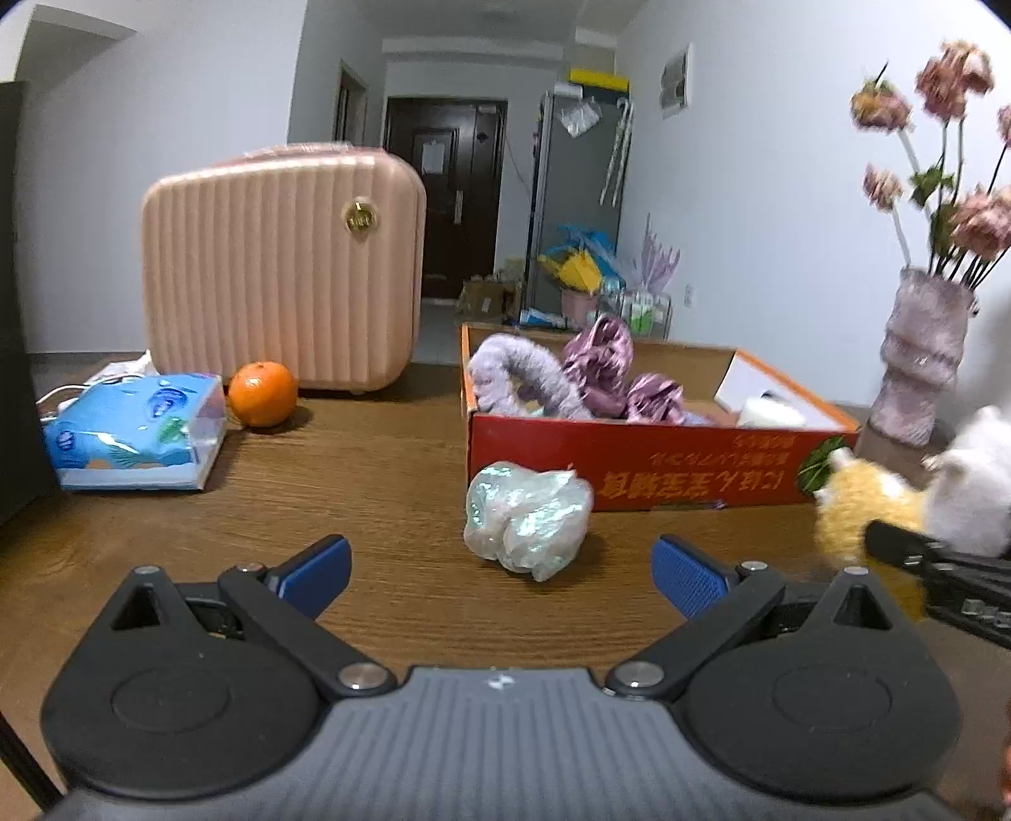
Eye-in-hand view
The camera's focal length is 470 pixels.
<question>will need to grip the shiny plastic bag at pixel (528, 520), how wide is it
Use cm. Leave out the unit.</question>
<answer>6.2</answer>
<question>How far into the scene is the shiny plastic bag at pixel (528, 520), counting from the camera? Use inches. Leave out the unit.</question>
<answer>8.9</answer>
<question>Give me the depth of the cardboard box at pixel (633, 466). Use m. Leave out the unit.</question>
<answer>0.293</answer>
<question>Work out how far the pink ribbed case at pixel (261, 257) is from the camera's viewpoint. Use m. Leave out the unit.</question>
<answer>0.374</answer>
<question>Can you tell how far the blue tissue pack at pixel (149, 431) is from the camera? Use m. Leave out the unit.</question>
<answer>0.255</answer>
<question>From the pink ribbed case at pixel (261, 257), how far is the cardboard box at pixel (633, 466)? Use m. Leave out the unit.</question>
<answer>0.362</answer>
